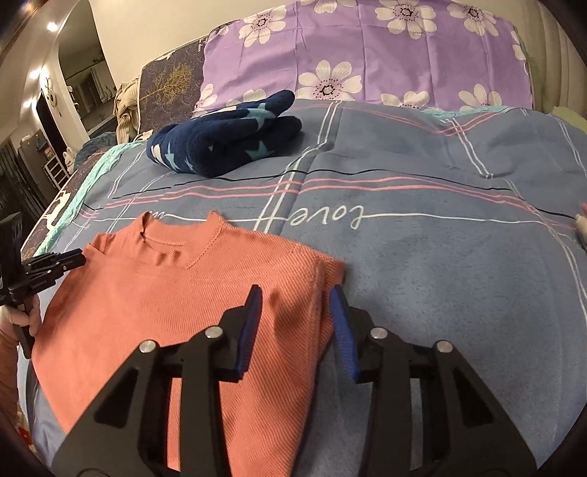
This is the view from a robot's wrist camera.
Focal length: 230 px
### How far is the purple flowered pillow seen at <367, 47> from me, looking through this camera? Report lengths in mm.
I'd say 569mm.

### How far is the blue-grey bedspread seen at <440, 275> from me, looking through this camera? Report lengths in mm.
I'd say 129mm.

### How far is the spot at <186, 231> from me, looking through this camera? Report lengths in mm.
I'd say 223mm.

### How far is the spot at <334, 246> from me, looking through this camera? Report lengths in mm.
I'd say 173mm.

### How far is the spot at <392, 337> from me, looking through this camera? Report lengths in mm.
I'd say 72mm.

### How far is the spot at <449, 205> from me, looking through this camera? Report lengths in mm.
I'd say 166mm.

